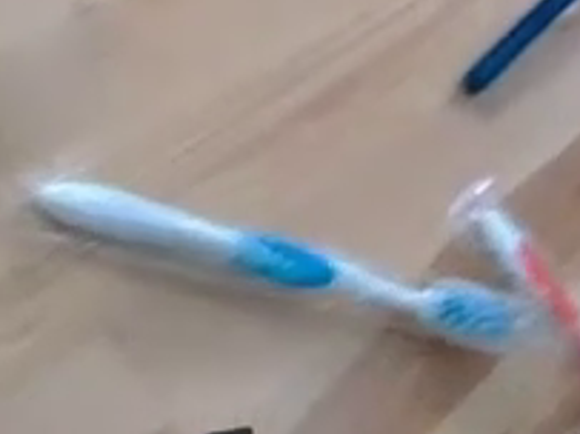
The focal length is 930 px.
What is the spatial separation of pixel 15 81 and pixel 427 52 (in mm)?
158

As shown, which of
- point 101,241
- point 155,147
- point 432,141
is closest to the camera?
point 101,241

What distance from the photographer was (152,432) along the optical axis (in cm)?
26.4

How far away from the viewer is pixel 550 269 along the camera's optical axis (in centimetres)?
34.8

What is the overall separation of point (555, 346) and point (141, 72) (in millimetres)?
175

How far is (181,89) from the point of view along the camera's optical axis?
317 millimetres

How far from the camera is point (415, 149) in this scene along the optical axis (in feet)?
1.136

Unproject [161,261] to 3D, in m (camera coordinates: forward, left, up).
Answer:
(0.287, 0.039, -0.014)

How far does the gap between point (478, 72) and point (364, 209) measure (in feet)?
0.269

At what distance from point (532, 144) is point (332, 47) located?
0.090 m

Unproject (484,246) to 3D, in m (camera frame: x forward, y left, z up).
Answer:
(0.338, -0.072, -0.011)

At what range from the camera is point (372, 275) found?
30.4cm

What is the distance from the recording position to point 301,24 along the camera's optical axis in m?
0.349

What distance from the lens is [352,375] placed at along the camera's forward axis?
11.67 inches

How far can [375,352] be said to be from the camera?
303 millimetres

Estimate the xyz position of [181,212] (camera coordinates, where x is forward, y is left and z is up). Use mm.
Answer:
(297, 34, 1)

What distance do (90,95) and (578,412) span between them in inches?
7.91

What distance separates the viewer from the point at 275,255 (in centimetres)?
29.0

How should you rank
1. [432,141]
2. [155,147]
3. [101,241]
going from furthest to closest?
[432,141], [155,147], [101,241]

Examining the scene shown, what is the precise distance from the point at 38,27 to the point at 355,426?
16.2cm

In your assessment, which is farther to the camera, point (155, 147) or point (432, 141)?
point (432, 141)
